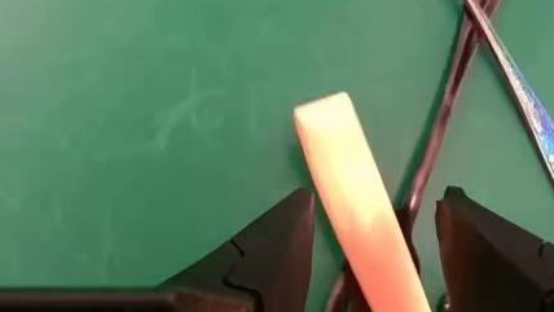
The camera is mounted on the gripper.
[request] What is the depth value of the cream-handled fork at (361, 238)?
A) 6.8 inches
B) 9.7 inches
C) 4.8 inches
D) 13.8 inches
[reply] C) 4.8 inches
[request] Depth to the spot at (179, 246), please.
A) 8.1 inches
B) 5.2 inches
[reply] B) 5.2 inches
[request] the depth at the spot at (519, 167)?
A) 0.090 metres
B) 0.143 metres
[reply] B) 0.143 metres
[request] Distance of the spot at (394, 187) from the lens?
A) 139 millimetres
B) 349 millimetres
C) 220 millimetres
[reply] A) 139 millimetres
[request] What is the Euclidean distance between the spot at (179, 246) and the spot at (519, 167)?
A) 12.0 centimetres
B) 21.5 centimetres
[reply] A) 12.0 centimetres
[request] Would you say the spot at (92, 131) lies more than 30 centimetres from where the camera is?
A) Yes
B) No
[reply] B) No
